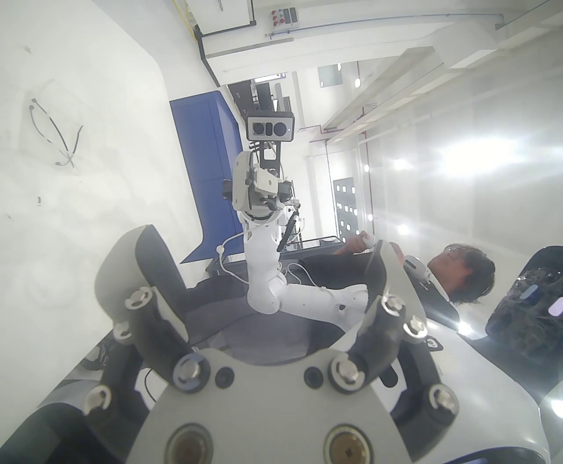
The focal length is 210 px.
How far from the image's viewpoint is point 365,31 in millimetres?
3610

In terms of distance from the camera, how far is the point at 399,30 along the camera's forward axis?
3.58 metres

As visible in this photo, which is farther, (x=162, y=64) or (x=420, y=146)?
(x=420, y=146)

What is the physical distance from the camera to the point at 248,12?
133.06 inches

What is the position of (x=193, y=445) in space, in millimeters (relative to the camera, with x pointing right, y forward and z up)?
(-18, 44, -48)

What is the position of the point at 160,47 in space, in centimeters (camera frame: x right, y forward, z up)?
(-123.4, 214.7, 200.0)

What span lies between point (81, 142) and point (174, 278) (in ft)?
1.23

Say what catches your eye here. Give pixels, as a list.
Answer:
- zip tie (57, 129)

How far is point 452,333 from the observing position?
32.8 cm

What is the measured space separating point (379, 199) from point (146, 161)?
668.8 cm

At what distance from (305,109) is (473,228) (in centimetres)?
527.2

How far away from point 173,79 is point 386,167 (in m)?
5.50

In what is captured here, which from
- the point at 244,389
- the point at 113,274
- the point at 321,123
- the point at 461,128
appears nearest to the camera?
the point at 244,389

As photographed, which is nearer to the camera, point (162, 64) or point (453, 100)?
point (162, 64)

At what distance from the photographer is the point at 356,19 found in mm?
3572

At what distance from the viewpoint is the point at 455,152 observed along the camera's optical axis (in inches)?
158.13

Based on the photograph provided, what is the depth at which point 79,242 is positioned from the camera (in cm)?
29.2

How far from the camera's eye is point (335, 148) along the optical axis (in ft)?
22.63
